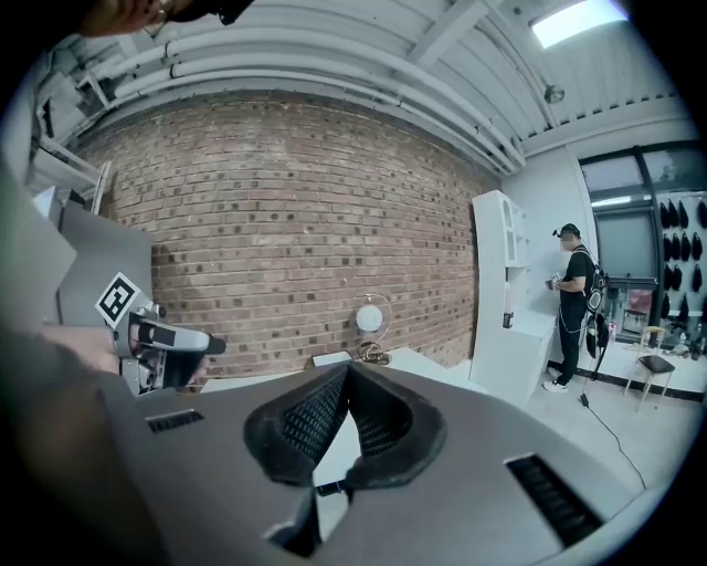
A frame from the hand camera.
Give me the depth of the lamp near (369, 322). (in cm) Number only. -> 79.2
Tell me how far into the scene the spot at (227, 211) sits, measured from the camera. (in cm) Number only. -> 68.6
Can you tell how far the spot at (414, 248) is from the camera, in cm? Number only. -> 108.8
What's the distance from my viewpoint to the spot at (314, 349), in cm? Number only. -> 86.3
